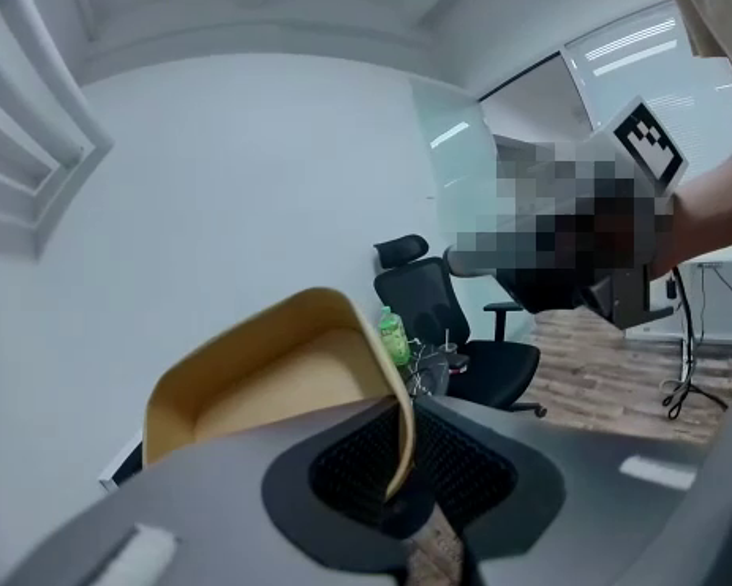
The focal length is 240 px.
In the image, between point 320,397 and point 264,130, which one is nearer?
point 320,397

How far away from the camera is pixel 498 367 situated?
1.010 metres

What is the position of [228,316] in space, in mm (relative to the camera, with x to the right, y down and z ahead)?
(-641, 112, 1069)

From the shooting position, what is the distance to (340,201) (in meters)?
1.282

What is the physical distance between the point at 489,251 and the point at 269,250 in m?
1.161

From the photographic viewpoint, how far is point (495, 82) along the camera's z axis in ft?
4.838

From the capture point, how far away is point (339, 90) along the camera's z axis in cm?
125.1

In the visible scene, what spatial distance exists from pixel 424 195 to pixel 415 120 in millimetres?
599

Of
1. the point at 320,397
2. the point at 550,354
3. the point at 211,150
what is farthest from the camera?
the point at 550,354

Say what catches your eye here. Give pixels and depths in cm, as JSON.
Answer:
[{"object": "food container", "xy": [263, 379], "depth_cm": 16.6}]

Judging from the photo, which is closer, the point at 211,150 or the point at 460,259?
the point at 460,259

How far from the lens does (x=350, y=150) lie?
1295 mm

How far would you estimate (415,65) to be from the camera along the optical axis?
1.496m

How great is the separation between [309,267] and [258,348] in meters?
1.096

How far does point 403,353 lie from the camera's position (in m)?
0.819

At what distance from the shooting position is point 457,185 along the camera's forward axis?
162.0 cm

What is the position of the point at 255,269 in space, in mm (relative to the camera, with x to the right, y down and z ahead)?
(-529, -109, 1117)

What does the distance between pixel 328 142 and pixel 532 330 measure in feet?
7.605
